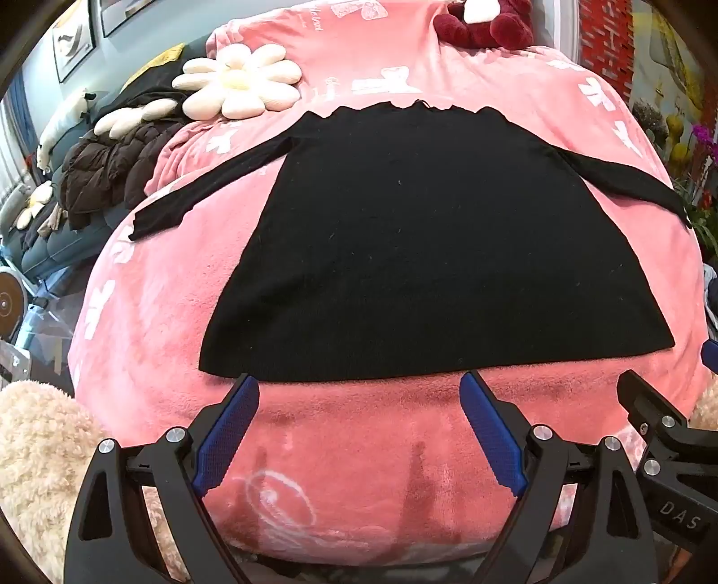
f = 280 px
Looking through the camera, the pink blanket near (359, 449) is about 15 cm away.
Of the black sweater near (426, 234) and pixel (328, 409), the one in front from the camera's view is pixel (328, 409).
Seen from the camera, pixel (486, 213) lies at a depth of 23 cm.
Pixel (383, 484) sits 14 cm from the camera.
